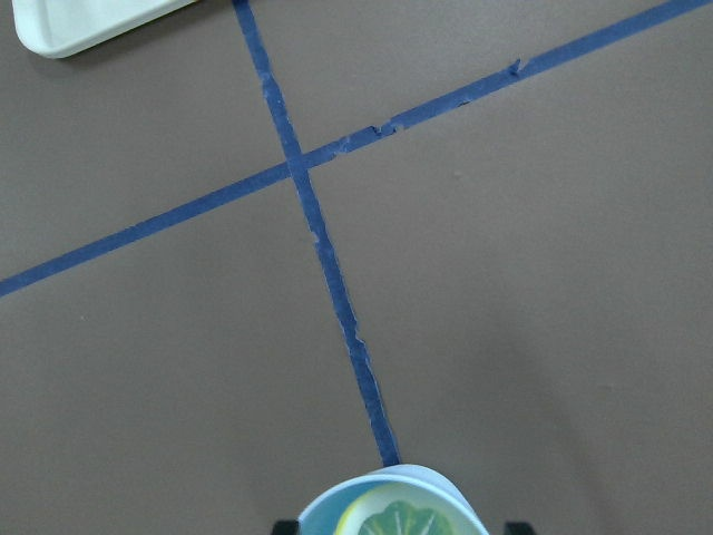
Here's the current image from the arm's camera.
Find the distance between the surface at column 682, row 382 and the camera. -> ~9.3 inches.
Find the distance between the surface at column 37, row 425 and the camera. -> ~11.7 inches.
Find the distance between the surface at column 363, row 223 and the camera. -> ~11.0 inches.
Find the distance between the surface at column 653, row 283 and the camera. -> ~9.6 inches.
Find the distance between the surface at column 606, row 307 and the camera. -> ~9.7 inches.
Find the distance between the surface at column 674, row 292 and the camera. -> ~9.5 inches.
